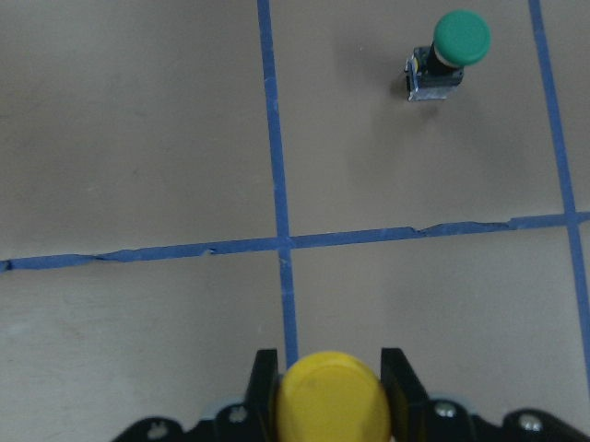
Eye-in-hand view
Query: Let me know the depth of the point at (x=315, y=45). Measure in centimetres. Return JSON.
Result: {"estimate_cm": 35.8}
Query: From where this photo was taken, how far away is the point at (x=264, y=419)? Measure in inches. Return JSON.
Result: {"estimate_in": 4.7}
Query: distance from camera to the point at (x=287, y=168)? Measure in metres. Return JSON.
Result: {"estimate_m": 0.348}
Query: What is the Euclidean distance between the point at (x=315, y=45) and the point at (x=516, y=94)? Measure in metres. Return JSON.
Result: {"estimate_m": 0.174}
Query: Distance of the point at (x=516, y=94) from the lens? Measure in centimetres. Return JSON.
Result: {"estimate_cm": 36.0}
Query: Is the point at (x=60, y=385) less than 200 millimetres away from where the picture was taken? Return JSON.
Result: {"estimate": false}
